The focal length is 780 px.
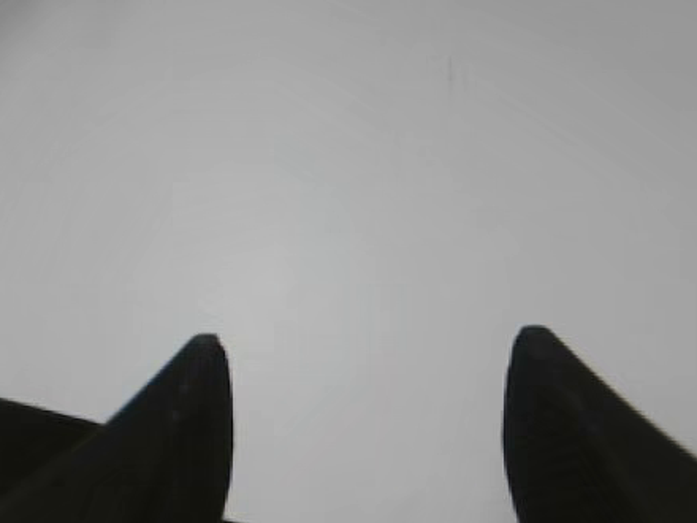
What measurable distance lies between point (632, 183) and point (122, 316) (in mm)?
249

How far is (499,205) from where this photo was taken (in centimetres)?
37.2

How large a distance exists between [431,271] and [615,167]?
10.6 centimetres

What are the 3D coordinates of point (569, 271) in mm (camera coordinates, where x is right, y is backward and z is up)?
(102, -357, -5)

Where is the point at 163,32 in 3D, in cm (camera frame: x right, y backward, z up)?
(-10.0, -42.5, 12.5)

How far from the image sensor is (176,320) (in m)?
0.361

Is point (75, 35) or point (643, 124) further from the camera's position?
point (75, 35)

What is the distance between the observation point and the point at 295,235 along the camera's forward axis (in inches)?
14.68

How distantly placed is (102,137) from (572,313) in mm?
248

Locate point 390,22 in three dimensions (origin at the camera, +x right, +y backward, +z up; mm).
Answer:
(23, -419, 130)

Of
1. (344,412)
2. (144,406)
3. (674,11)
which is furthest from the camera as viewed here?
(674,11)

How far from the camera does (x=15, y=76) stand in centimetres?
41.9

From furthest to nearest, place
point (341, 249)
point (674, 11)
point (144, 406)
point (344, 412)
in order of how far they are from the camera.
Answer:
1. point (674, 11)
2. point (341, 249)
3. point (344, 412)
4. point (144, 406)

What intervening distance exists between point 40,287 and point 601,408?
328 mm

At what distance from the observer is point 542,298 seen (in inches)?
13.88

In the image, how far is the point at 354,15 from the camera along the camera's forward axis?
1.385ft

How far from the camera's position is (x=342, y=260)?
366 millimetres

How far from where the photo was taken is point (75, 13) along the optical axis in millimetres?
434

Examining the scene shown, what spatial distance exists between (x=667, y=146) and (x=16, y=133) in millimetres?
329

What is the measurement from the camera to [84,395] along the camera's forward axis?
350 millimetres

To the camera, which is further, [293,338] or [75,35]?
[75,35]

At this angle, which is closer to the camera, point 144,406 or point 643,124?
point 144,406

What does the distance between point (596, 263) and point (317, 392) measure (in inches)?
5.54
